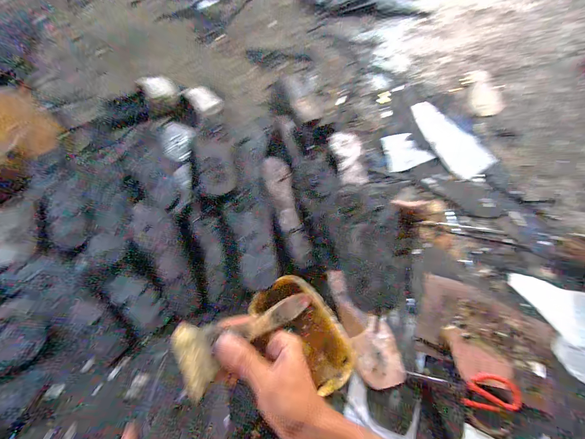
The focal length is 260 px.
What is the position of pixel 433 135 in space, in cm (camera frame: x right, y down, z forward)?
(42.4, -25.4, 77.1)

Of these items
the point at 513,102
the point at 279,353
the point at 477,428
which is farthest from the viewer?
the point at 513,102

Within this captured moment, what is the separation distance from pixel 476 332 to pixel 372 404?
25.2 cm

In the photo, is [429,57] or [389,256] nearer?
[389,256]

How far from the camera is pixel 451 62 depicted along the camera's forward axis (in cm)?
93.0

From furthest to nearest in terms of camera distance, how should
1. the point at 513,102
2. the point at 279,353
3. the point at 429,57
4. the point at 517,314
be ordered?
1. the point at 429,57
2. the point at 513,102
3. the point at 517,314
4. the point at 279,353

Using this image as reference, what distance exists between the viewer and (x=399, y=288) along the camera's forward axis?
0.540 metres

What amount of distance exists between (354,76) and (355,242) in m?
0.617

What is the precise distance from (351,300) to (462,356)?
22.6cm

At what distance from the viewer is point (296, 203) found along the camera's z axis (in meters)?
0.561

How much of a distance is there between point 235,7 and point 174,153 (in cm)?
79.3

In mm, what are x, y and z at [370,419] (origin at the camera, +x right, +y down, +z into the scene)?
(137, 352, 450)

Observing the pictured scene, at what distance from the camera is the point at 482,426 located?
459mm

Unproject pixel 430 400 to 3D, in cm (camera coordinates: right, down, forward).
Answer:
(25.0, 32.7, 46.4)

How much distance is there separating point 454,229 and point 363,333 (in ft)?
1.211

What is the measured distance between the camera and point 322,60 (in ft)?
2.881

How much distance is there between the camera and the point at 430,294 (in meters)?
0.544

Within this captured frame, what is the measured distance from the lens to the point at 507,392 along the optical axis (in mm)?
477

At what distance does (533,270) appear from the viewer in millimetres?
657

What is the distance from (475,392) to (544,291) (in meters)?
0.317

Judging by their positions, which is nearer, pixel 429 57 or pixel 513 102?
pixel 513 102

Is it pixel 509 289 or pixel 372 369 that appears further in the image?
pixel 509 289

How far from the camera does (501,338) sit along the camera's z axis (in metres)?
0.515
